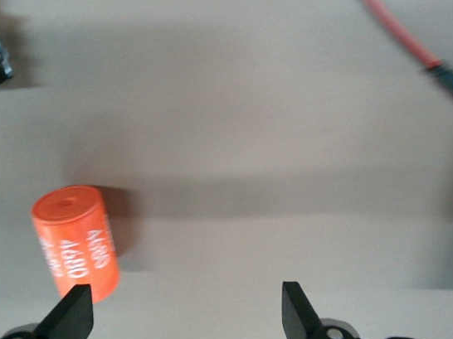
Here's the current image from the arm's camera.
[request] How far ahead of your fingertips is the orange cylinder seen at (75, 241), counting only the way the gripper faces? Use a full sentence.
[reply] The fingertips would draw level with the orange cylinder seen at (75, 241) after a forward move of 0.052 metres.
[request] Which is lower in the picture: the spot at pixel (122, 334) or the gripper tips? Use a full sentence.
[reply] In the picture, the spot at pixel (122, 334) appears lower than the gripper tips.
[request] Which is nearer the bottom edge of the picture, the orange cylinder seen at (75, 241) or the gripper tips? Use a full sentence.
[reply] The gripper tips are nearer the bottom of the picture than the orange cylinder seen at (75, 241).
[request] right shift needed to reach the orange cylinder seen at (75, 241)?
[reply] No.
